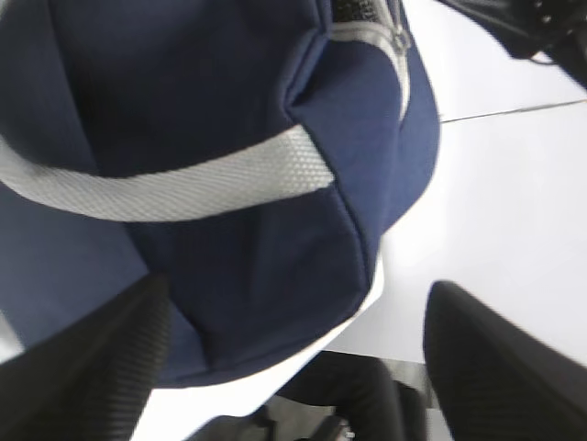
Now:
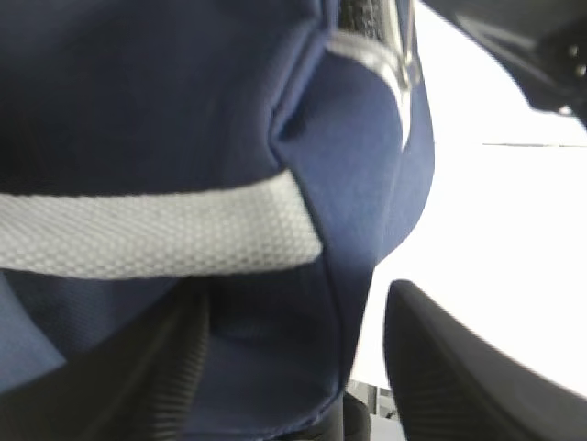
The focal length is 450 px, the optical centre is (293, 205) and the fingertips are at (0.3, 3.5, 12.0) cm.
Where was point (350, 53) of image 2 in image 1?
[352, 37]
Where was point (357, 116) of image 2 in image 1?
[358, 80]
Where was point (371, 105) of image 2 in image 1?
[370, 70]
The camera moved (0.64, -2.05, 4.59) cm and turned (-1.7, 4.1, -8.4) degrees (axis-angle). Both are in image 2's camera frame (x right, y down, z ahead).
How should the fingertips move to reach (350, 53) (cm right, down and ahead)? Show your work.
Same point in image 1: (352, 37)
Lens distortion: small, but there's too little parallax to triangulate reliably
Depth by eye ≈ 10.4 cm
Right of the camera = (x - centre x) · depth / focal length = (350 - 293) · 10.4 / 450 = 1.3 cm
Down from the camera = (y - centre y) · depth / focal length = (53 - 205) · 10.4 / 450 = -3.5 cm
Offset = (right, down, depth) - fingertips = (1.3, -3.5, 10.4) - (0.3, 3.5, 12.0) = (1.0, -7.0, -1.6) cm
Between the fingers? no
